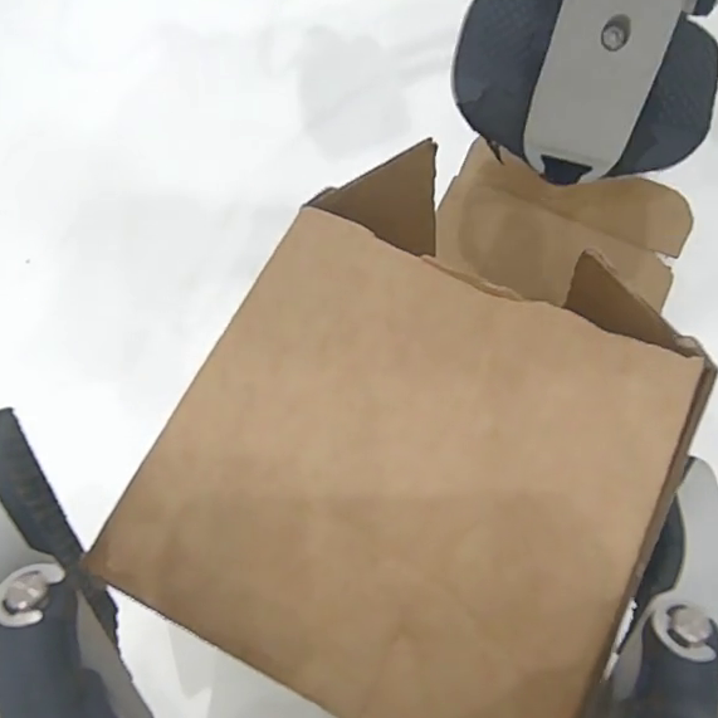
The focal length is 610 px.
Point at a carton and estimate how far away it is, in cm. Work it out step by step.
Location: (403, 463)
Edges: (224, 335), (635, 585)
Size in pixels = sqrt((635 - 224)**2 + (585 - 335)**2) = 481 px
Real size ~ 8.0 cm
Depth = focal length * real size / size in pixels = 610 * 8.0 / 481 = 10.1 cm
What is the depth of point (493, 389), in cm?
10.0
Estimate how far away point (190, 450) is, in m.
0.098
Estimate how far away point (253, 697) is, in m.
0.159
